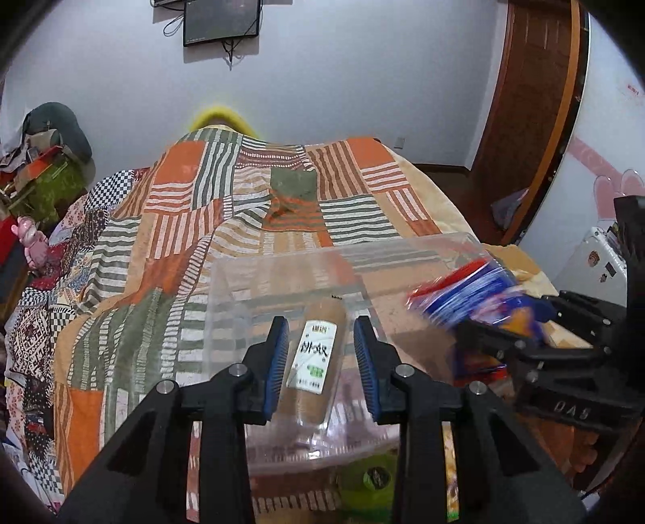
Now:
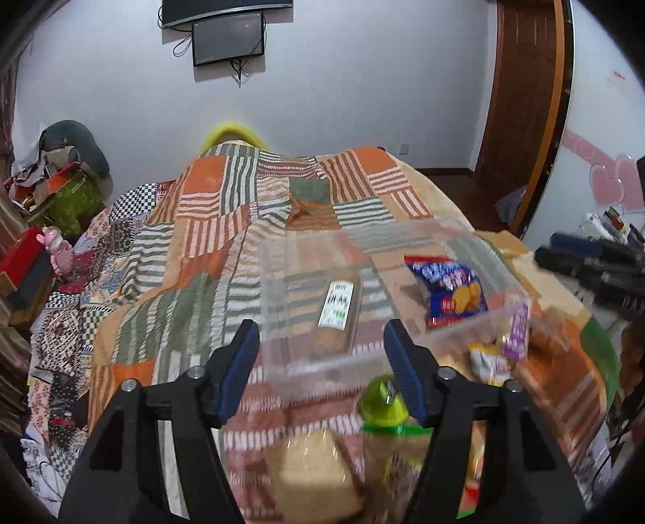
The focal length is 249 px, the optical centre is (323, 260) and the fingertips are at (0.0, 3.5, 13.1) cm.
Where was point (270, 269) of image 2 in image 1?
[230, 292]
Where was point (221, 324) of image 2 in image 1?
[173, 358]
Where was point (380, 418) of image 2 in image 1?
[360, 502]
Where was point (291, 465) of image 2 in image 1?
out of view
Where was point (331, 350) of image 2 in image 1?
[304, 419]
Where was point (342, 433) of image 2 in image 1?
[315, 510]
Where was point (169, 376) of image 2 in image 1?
[116, 416]
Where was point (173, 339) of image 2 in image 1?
[120, 373]
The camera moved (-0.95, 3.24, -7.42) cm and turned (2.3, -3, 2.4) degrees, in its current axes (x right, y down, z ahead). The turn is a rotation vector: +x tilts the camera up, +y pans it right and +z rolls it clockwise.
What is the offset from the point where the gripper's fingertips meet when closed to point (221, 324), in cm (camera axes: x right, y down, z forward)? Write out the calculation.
Match in image 1: (173, 358)
Lens distortion: too large to triangulate
Depth ≈ 27.0 cm
Right of the camera ≈ -12.0 cm
Down from the camera ≈ 7.5 cm
From the fingertips = (right, down, depth) − fingertips = (-12.0, 7.5, 27.0) − (0.0, 3.5, 13.1) = (-12.0, 4.0, 13.9) cm
Between the fingers? no
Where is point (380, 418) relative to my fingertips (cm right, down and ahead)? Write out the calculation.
Match in image 1: (360, 502)
Lens distortion: too large to triangulate
Depth ≈ 16.5 cm
Right of the camera ≈ 4.5 cm
Down from the camera ≈ 12.6 cm
From the fingertips = (right, down, depth) − fingertips = (4.5, 12.6, 16.5) − (0.0, 3.5, 13.1) = (4.5, 9.1, 3.4) cm
Between the fingers? no
